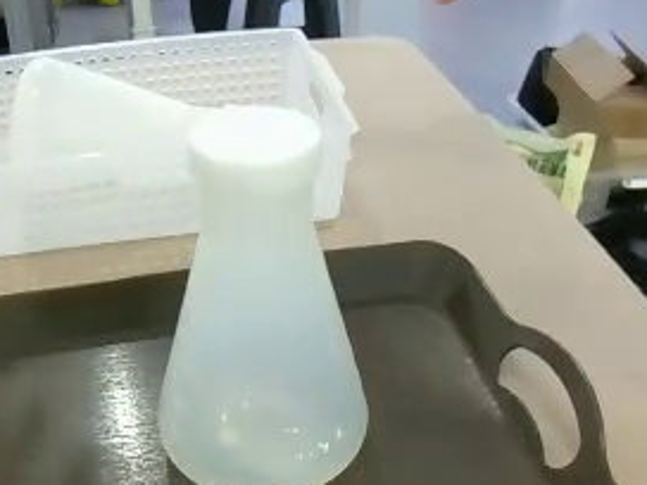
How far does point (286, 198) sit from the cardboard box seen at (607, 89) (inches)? Best guess: 75.8 inches.
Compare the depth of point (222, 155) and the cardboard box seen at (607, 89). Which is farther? The cardboard box seen at (607, 89), I'd say.
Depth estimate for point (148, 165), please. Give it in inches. I'd estimate 21.8 inches.
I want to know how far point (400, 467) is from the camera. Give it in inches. The camera is 16.6 inches from point (400, 467).
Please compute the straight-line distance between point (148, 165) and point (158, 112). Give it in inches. The distance is about 3.1 inches.
